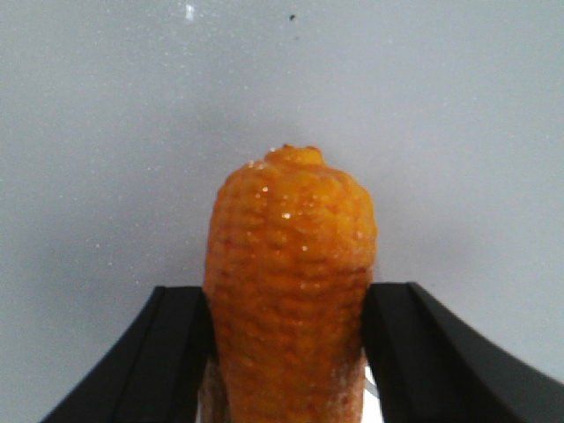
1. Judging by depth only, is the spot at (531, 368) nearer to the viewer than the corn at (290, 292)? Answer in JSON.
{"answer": true}
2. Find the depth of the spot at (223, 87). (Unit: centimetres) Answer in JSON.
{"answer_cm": 15.2}
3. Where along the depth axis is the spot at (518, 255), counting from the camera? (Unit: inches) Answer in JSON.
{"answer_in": 6.0}
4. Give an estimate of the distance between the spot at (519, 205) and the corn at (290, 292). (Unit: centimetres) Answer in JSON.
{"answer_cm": 9.9}
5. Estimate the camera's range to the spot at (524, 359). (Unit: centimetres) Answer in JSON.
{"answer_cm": 15.1}
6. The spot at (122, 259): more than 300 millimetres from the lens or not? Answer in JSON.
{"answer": false}
